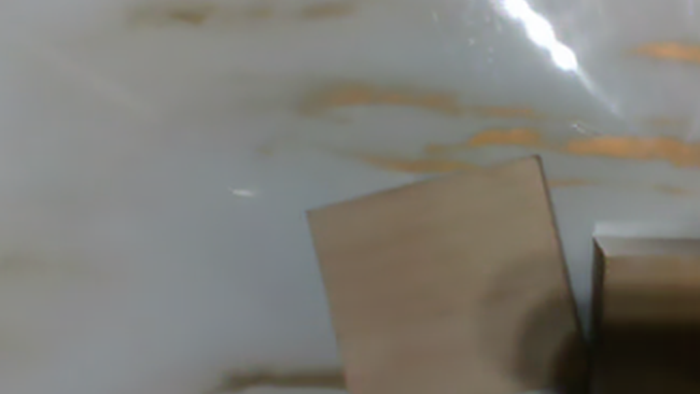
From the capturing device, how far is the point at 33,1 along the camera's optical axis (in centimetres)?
27.1

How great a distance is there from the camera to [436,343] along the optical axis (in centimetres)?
20.0

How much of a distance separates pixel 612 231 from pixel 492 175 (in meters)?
0.058

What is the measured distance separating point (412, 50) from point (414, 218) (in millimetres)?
64

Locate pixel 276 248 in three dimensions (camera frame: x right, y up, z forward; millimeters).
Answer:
(-19, -14, 259)

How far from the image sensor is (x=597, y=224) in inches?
9.46

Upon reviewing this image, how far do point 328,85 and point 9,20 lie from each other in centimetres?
8.6

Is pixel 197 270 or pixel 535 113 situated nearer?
pixel 535 113

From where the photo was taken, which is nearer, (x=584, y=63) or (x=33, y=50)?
(x=584, y=63)

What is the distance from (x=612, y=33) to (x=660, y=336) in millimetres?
84

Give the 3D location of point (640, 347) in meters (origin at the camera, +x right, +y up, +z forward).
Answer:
(0.059, -0.031, 0.191)

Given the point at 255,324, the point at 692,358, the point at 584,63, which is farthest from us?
the point at 255,324

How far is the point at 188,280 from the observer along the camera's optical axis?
0.868ft

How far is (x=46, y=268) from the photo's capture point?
27.3 cm

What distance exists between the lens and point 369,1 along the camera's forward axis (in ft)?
0.825

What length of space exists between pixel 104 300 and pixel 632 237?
0.140 meters

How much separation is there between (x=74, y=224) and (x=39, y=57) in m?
0.045

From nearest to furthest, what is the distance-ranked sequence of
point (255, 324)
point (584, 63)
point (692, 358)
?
point (692, 358) → point (584, 63) → point (255, 324)

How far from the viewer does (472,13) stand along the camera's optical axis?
0.806 ft

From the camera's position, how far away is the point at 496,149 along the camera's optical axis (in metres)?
0.245

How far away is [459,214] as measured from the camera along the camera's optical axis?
0.199m

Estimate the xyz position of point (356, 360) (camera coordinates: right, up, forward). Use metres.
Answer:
(0.001, -0.034, 0.204)

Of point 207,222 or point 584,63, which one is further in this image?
point 207,222
